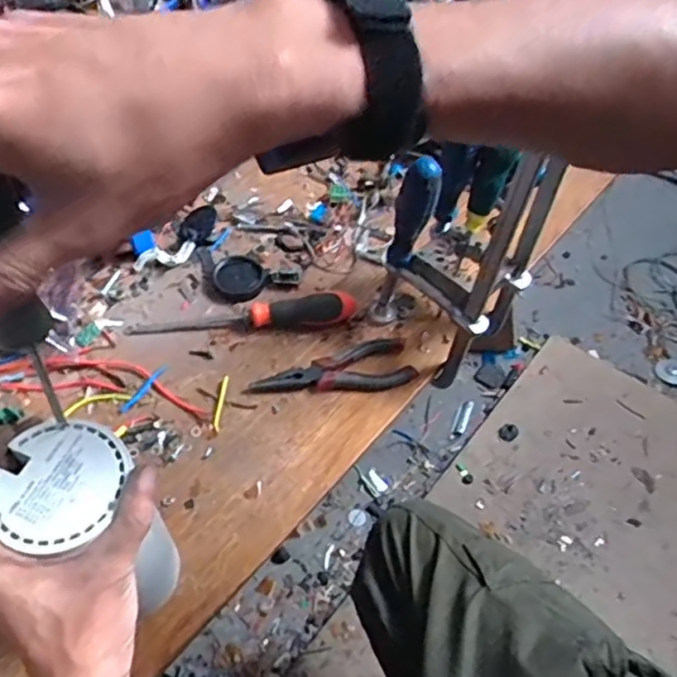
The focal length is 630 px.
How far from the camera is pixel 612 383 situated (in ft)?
4.750

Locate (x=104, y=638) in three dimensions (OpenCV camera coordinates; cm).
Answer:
(-12.6, 16.2, 33.4)

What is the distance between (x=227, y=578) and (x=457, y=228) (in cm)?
37.7

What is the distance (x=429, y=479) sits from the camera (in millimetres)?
1336

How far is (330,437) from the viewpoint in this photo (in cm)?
57.0

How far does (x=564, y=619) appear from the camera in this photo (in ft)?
2.106

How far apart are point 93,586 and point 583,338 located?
4.790 feet

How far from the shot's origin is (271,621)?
114.8cm

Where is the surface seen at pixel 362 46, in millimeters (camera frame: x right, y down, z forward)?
(8, -103, 229)

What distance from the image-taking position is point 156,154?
0.220m

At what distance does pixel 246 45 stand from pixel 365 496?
3.800ft

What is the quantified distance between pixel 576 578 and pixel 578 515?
0.429 feet

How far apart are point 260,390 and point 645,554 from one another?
96.9 cm

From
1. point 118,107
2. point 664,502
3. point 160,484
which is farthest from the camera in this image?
point 664,502

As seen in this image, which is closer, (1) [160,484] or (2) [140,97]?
(2) [140,97]

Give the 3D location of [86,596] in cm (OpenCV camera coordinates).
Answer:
(-13.4, 13.7, 33.1)

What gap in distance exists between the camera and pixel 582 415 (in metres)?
1.384

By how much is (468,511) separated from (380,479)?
19.1cm

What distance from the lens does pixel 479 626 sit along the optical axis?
649 mm

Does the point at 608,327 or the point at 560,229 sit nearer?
the point at 560,229

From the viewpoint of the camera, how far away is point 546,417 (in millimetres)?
1384

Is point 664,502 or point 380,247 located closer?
point 380,247

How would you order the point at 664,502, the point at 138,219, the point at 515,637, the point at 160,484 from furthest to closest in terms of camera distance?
the point at 664,502 > the point at 515,637 > the point at 160,484 > the point at 138,219
